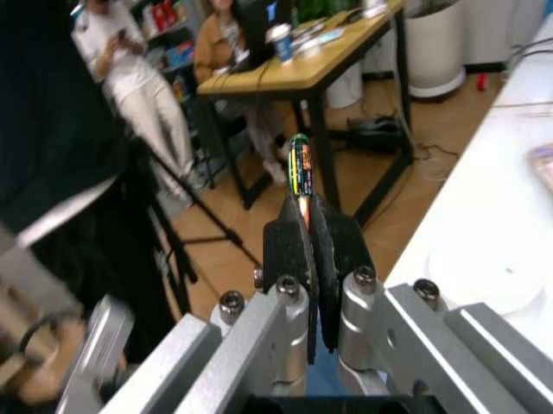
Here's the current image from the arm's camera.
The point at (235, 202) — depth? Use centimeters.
About 223.5 centimeters.
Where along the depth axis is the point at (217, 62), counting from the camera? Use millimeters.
About 1759 millimeters from the camera.
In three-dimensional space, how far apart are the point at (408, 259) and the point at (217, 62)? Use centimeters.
Just about 167.4 centimeters.
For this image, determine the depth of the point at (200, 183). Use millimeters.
About 2538 millimeters.
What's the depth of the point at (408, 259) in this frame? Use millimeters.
Maybe 349 millimeters.
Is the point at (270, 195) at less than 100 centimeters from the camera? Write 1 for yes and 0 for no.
0
